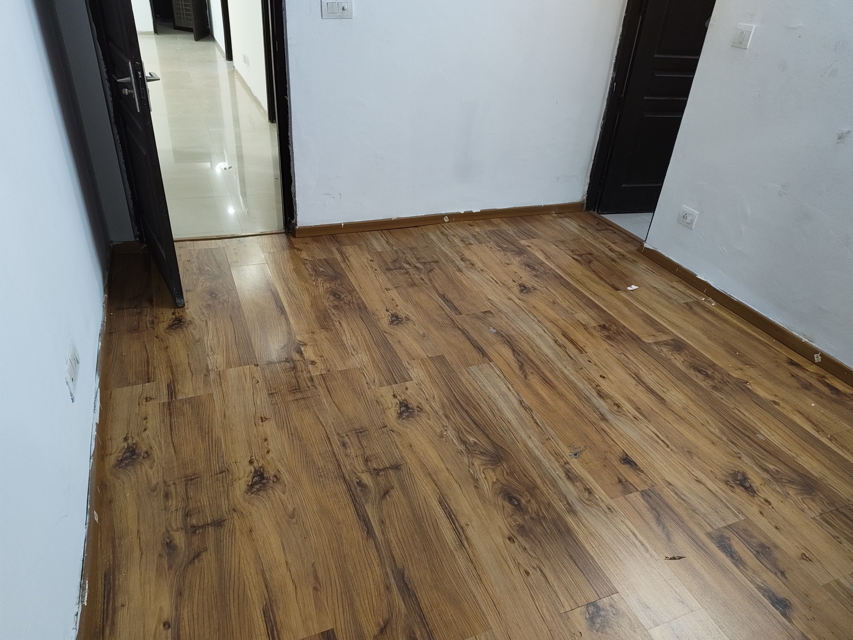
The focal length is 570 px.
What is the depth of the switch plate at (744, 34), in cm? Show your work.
Opposite edges: (747, 23), (739, 47)
Actual size ~ 12.1 cm
Apparent size = sqrt((747 - 739)**2 + (47 - 23)**2) = 25 px
Depth = focal length * actual size / apparent size = 570 * 12.1 / 25 = 275.9 cm
